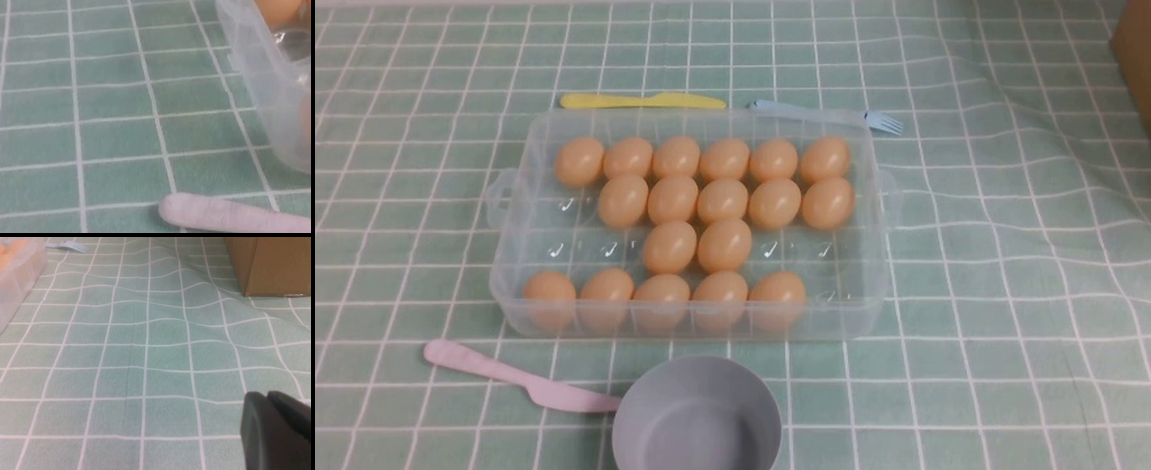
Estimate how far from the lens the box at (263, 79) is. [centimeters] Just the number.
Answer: 36.7
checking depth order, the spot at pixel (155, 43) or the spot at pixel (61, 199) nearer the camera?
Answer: spot at pixel (61, 199)
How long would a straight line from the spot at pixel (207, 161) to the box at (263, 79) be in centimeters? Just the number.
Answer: 5.3
